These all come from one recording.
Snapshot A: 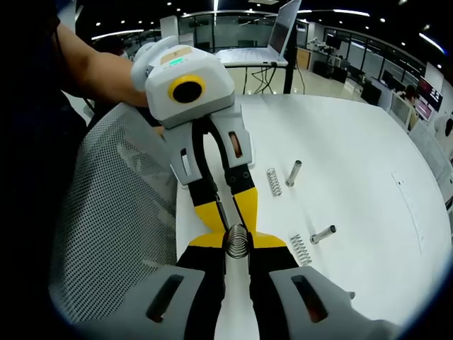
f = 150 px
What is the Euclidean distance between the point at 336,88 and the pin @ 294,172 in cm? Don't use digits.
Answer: four hundred fifty-five centimetres
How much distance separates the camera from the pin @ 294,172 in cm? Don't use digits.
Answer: twenty-three centimetres
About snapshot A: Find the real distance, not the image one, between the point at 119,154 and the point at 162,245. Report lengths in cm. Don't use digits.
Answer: seventeen centimetres
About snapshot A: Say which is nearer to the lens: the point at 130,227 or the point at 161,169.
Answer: the point at 130,227
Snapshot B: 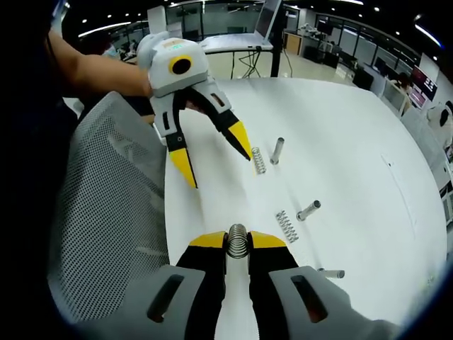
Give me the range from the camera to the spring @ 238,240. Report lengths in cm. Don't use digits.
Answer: eleven centimetres
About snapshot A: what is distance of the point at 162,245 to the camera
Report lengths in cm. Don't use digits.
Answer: twenty-two centimetres
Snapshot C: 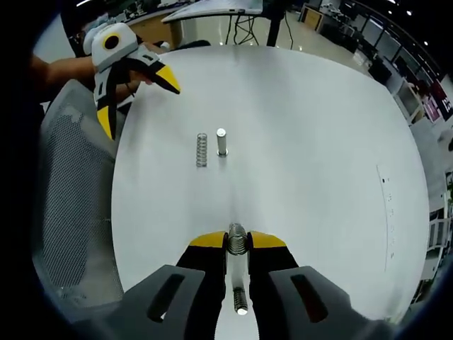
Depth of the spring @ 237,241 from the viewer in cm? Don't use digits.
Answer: eleven centimetres
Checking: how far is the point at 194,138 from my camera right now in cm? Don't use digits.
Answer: twenty-four centimetres
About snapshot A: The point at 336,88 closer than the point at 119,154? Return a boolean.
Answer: false
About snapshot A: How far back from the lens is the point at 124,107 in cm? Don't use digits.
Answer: nineteen centimetres
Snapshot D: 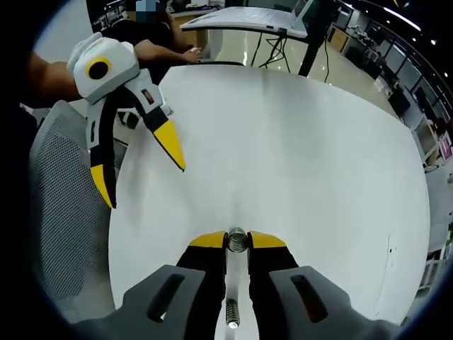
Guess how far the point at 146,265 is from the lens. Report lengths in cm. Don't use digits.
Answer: sixteen centimetres
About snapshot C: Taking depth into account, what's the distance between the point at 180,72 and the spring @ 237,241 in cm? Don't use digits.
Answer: thirty-eight centimetres
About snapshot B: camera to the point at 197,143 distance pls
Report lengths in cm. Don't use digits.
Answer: thirty-one centimetres
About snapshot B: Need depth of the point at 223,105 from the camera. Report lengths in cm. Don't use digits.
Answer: eighteen centimetres
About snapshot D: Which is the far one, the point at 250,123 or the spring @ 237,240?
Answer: the point at 250,123
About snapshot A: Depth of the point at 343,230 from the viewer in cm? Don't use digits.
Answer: nineteen centimetres
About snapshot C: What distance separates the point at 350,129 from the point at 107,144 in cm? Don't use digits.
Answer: fifty-five centimetres
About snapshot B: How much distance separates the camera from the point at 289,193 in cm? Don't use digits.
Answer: twenty-four centimetres
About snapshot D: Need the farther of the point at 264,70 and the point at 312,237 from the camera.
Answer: the point at 264,70
